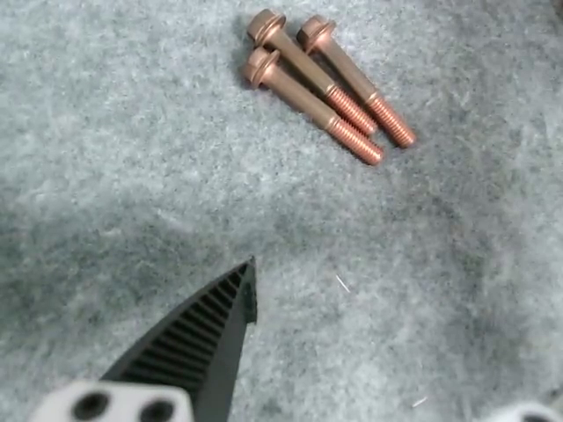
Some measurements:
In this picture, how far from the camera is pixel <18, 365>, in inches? 5.8 inches
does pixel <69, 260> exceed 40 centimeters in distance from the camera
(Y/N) N
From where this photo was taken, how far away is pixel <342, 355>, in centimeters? 16.8 centimeters
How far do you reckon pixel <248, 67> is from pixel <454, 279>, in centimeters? 13.5 centimeters
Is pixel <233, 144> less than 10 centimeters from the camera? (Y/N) N
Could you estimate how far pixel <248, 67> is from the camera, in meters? 0.178 meters
